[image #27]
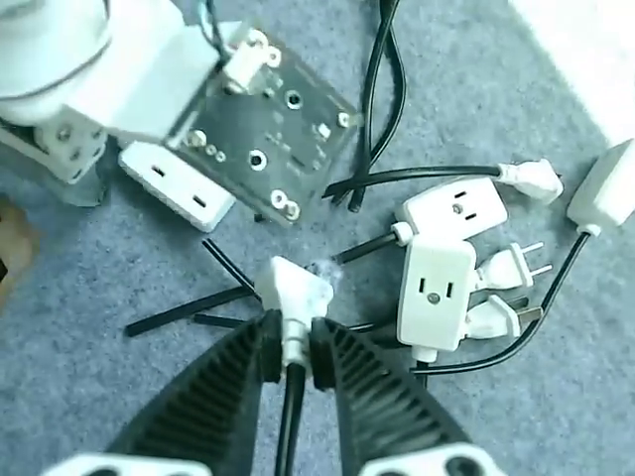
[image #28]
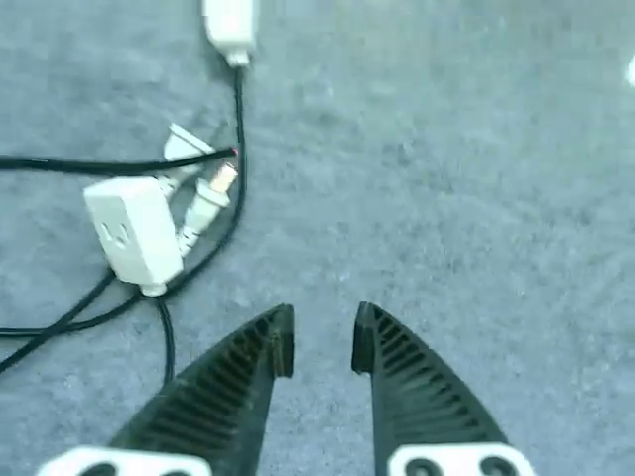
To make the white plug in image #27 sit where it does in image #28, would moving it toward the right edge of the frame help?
No.
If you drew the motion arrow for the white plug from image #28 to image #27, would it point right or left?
Right.
